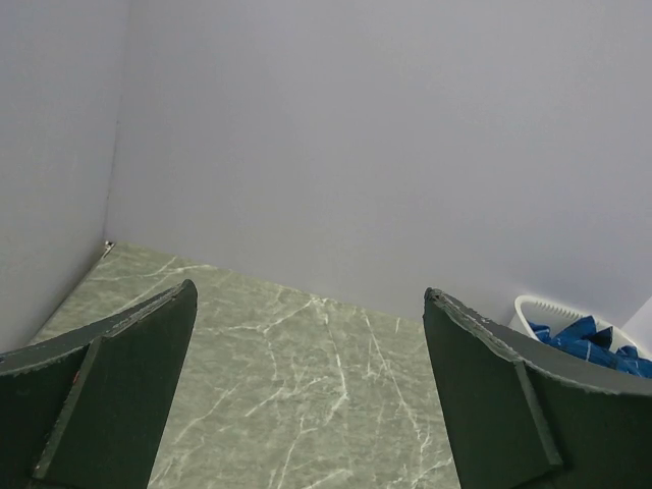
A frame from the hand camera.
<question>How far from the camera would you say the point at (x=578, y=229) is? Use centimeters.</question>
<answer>83 centimeters</answer>
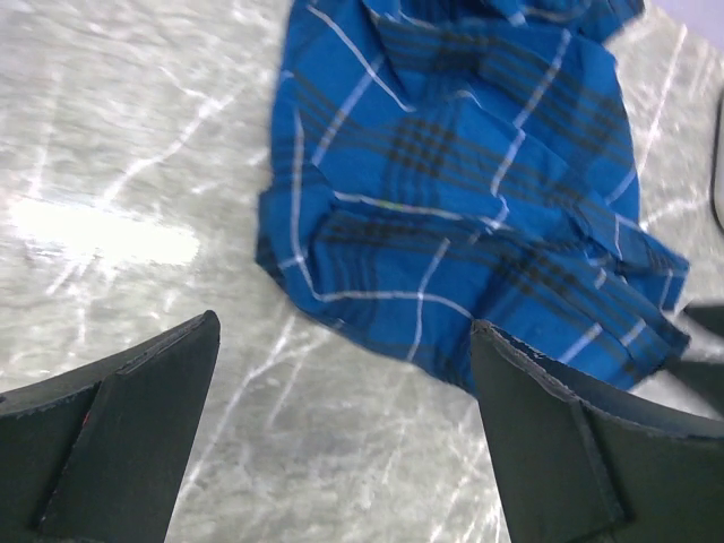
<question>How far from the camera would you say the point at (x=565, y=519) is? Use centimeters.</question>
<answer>8 centimeters</answer>
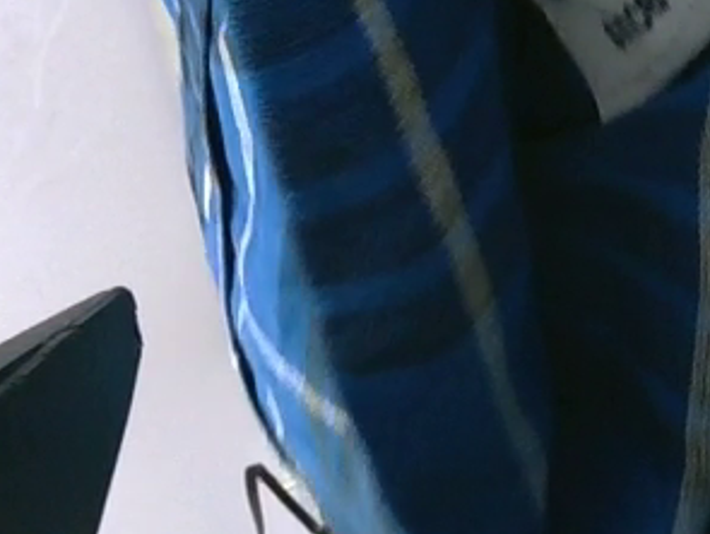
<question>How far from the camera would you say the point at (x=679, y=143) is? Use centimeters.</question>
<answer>8 centimeters</answer>
